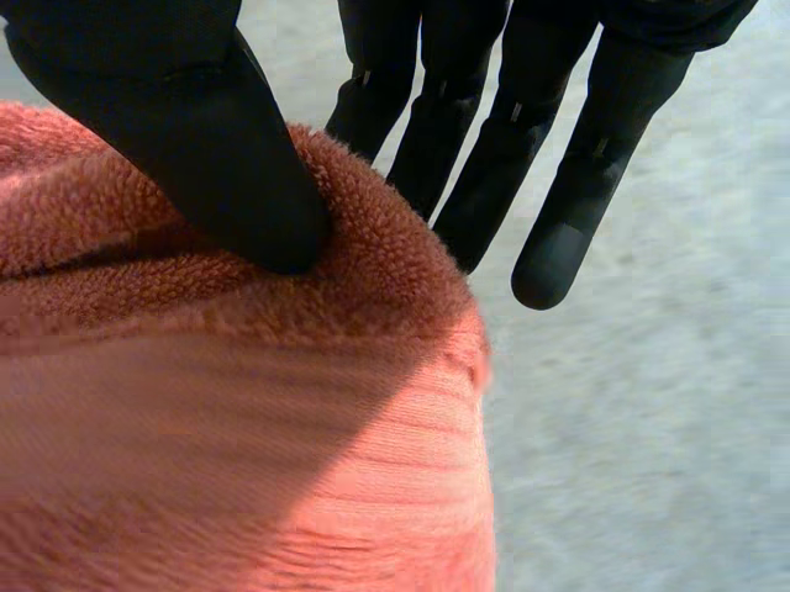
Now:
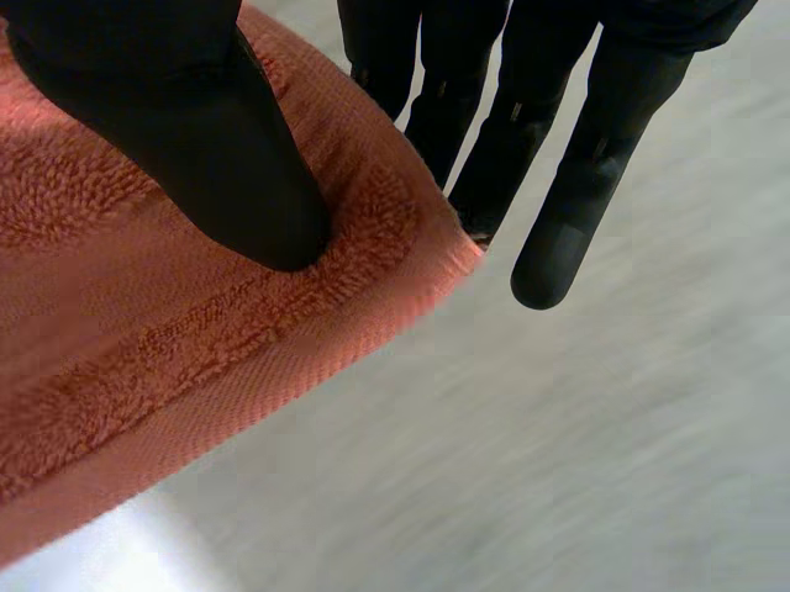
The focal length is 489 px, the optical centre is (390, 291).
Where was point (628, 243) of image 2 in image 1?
[733, 341]
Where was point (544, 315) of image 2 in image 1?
[658, 425]
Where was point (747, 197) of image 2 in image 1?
out of view
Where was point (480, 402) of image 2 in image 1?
[606, 524]
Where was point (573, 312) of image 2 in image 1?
[688, 419]
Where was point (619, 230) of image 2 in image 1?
[719, 328]
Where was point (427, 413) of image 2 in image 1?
[552, 540]
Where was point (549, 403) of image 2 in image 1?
[682, 519]
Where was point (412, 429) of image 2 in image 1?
[539, 559]
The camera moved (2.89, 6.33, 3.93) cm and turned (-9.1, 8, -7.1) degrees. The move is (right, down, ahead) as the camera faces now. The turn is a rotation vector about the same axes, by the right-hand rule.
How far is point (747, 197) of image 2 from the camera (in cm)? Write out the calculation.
Same point in image 1: out of view, so can't triangulate
Estimated depth: about 56.2 cm
